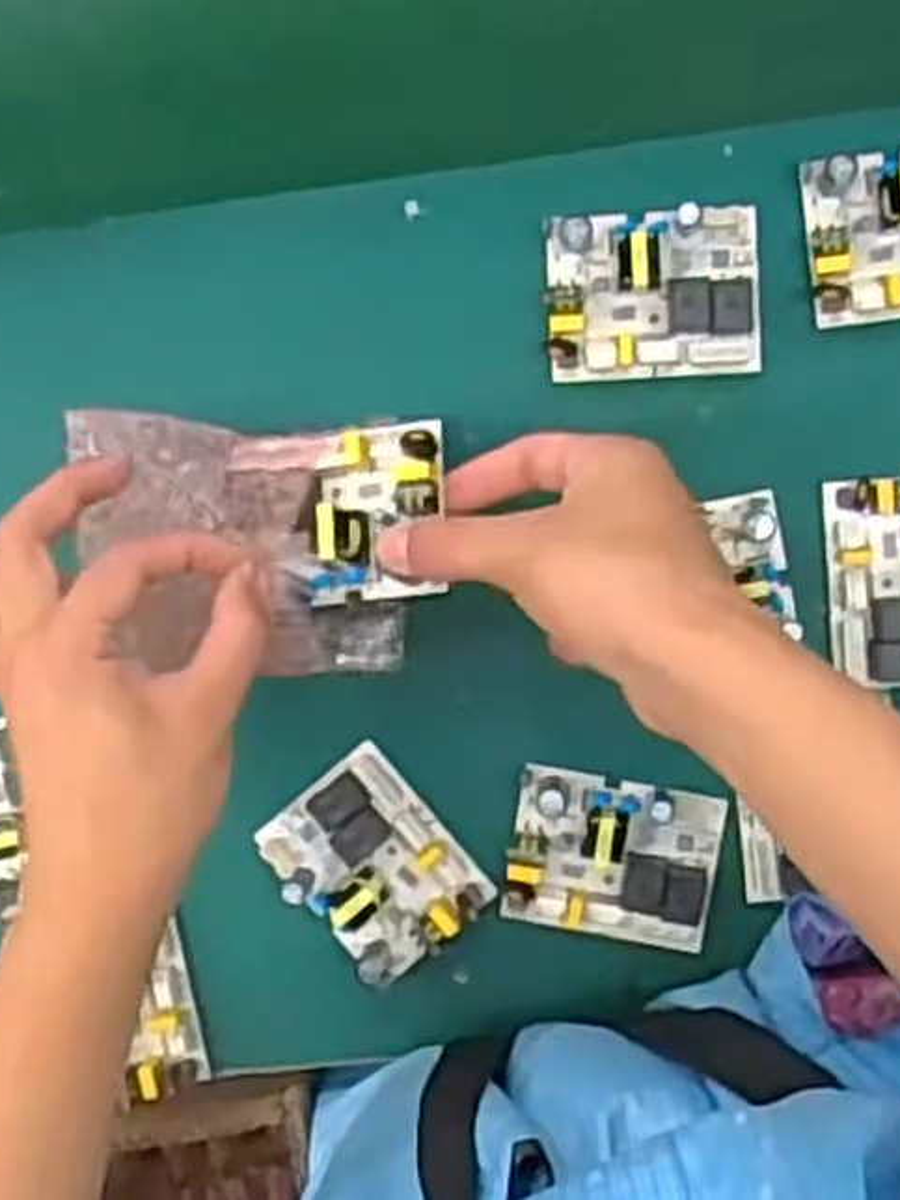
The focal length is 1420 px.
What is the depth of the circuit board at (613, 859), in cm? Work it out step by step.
Edges: (510, 840), (715, 879)
Real size ≈ 8.1 cm
Size in pixels = √((715 − 510)² + (879 − 840)²) = 209 px
Distance = focal length × real size / size in pixels = 1420 × 8.1 / 209 = 55.0 cm
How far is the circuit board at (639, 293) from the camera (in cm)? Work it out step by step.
Edges: (543, 293), (761, 292)
Real size ≈ 8.3 cm
Size in pixels = √((761 − 543)² + (293 − 292)²) = 218 px
Distance = focal length × real size / size in pixels = 1420 × 8.3 / 218 = 54.1 cm
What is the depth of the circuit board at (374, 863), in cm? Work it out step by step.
Edges: (300, 794), (438, 953)
Real size ≈ 8.3 cm
Size in pixels = √((438 − 300)² + (953 − 794)²) = 211 px
Distance = focal length × real size / size in pixels = 1420 × 8.3 / 211 = 55.9 cm
